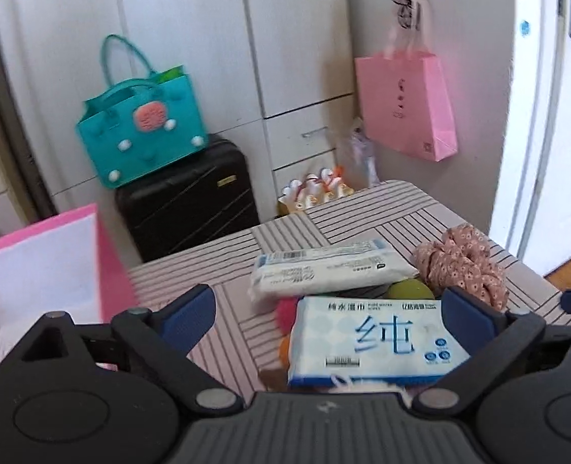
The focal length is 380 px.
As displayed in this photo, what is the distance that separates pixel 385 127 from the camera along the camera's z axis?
38.25 inches

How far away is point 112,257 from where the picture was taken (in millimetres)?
323

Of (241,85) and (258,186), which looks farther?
(258,186)

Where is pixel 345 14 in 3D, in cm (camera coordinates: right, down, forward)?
(17.8, -68.1, 104.2)

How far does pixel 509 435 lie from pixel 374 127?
1049mm

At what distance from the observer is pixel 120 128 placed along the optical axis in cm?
76.7

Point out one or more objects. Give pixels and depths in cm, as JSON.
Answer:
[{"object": "teal bag", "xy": [142, 127], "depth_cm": 78.2}, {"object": "open pink box", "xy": [18, 289], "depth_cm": 32.0}, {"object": "pink paper bag", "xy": [404, 106], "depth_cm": 87.6}, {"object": "blue-and-white tissue pack", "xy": [376, 340], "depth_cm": 24.1}, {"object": "black suitcase", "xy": [188, 198], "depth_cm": 88.8}, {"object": "white wipes pack", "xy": [330, 269], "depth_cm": 30.3}]

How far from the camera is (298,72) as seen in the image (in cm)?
108.5

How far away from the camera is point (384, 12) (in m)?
0.91

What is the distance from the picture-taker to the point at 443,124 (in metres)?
0.81

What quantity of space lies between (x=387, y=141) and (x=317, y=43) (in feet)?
1.26

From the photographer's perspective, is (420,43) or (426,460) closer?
(426,460)

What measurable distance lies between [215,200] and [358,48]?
2.193 feet

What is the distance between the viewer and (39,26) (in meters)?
0.69

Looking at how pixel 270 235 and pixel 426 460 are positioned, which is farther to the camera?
pixel 270 235

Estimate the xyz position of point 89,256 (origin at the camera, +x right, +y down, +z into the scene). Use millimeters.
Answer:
(-195, 27, 340)

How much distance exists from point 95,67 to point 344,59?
0.77 metres

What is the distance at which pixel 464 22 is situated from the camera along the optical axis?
2.180 feet
